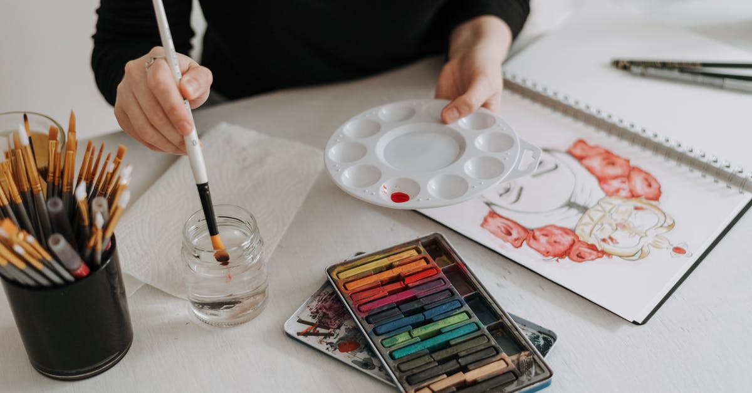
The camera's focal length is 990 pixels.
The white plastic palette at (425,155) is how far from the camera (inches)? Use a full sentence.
From the lens, the white plastic palette at (425,155) is about 34.7 inches away.
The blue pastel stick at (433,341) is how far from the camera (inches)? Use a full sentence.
From the lens, the blue pastel stick at (433,341) is about 28.9 inches away.
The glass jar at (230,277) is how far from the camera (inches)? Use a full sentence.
From the lens, the glass jar at (230,277) is about 30.3 inches away.
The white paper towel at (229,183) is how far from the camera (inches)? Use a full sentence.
From the lens, the white paper towel at (229,183) is about 36.1 inches away.
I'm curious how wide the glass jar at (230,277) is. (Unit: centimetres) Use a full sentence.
The glass jar at (230,277) is roughly 6.1 centimetres across.
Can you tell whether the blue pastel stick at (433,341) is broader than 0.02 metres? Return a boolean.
false
